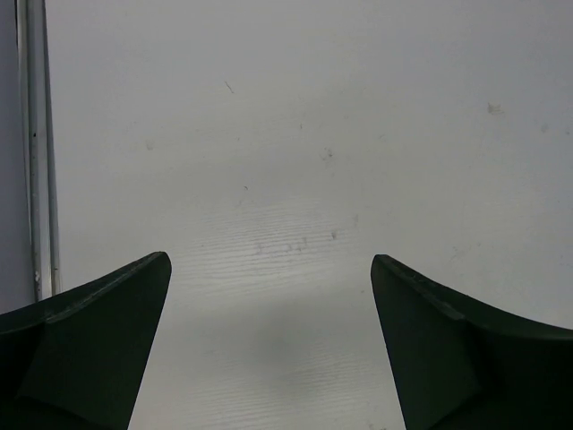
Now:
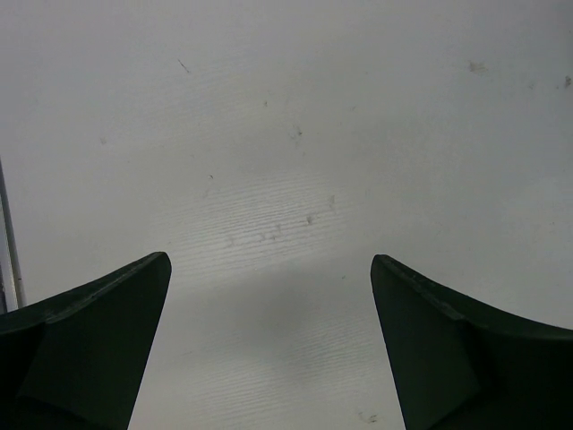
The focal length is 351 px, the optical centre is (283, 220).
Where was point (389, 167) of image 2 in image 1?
[410, 193]
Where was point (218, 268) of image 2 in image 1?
[246, 273]
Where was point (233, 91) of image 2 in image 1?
[272, 113]
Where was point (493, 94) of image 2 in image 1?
[509, 134]
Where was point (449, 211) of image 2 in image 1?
[465, 238]
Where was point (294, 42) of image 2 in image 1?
[330, 74]
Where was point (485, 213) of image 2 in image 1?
[498, 242]
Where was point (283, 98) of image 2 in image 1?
[317, 123]
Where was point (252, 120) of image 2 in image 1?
[287, 140]
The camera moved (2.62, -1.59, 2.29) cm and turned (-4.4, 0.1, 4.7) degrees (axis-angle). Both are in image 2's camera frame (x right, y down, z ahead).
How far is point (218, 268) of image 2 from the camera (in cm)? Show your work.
Match in image 1: (246, 273)
Lens distortion: small
Without the rotation = (246, 273) rotated by (4.4, -0.1, -4.7) degrees = (249, 249)
Parallax in x = 249 - 218 = 31 px
Pixels from centre = 249 - 283 = -34 px
Depth = (focal length * move right - pixels from centre * move ahead) / parallax = (351 * 2.62 - (-34) * 2.29) / 31 = (919.62 - (-77.86)) / 31 = 997.48 / 31 = 32.2 cm
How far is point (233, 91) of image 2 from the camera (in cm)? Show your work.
Match in image 1: (272, 113)
Lens distortion: small
Without the rotation = (272, 113) rotated by (4.4, -0.1, -4.7) degrees = (261, 84)
Parallax in x = 261 - 233 = 28 px
Pixels from centre = 261 - 283 = -22 px
Depth = (focal length * move right - pixels from centre * move ahead) / parallax = (351 * 2.62 - (-22) * 2.29) / 28 = (919.62 - (-50.38)) / 28 = 970 / 28 = 34.6 cm
